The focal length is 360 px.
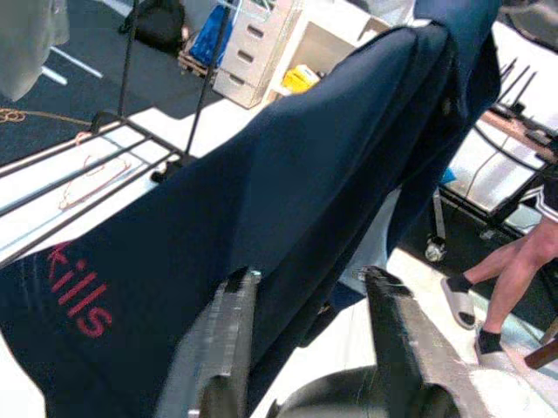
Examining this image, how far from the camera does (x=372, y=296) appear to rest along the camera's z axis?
0.319ft

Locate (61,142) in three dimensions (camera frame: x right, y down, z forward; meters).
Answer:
(-0.719, -0.219, 1.126)

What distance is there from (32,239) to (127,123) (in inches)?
18.50

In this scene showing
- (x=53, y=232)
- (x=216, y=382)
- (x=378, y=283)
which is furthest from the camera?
(x=53, y=232)

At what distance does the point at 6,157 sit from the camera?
3.333ft

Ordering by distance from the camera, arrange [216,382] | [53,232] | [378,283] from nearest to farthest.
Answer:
1. [216,382]
2. [378,283]
3. [53,232]

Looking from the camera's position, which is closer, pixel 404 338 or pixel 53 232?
pixel 404 338

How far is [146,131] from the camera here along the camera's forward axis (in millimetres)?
1183

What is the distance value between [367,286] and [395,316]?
2.0 cm

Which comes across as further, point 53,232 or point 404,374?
point 53,232

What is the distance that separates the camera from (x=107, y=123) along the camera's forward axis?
1.249 m

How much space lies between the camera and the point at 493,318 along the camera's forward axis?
1.208 m

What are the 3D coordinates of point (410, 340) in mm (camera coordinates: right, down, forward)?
(27, 28, 75)

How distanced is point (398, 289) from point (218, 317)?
4.6 centimetres

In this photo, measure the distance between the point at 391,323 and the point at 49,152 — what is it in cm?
125.2

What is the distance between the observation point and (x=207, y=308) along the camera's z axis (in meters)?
0.085

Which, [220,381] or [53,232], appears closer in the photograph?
[220,381]

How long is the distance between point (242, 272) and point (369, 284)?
36 millimetres

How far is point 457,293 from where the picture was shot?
4.690 feet

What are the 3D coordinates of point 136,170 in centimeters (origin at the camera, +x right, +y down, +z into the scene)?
(-50.4, -13.6, 119.5)

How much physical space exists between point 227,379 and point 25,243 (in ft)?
3.518

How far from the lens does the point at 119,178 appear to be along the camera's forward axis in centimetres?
114.1

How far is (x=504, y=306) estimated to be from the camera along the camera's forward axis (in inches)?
47.09
